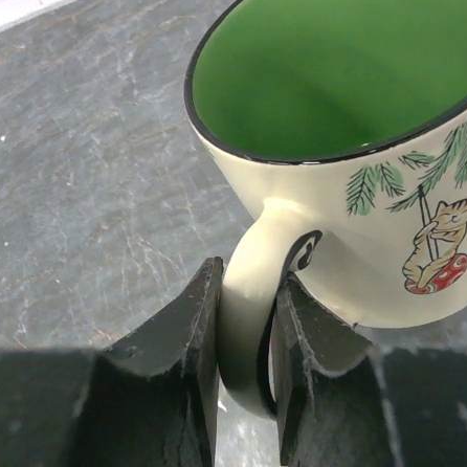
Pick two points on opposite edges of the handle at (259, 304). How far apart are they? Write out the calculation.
Actual span ≈ 5.3 cm
Opposite edges: (235, 400), (287, 201)
Span in the image = √((287 − 235)² + (400 − 201)²) = 206 px
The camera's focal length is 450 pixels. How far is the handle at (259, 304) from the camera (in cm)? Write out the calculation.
Depth = focal length × actual span / span in the image = 450 × 5.3 / 206 = 11.6 cm
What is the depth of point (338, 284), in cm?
14.8
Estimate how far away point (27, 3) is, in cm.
41.8
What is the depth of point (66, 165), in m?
0.329
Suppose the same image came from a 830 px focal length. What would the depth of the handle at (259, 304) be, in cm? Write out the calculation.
Depth = focal length × actual span / span in the image = 830 × 5.3 / 206 = 21.4 cm
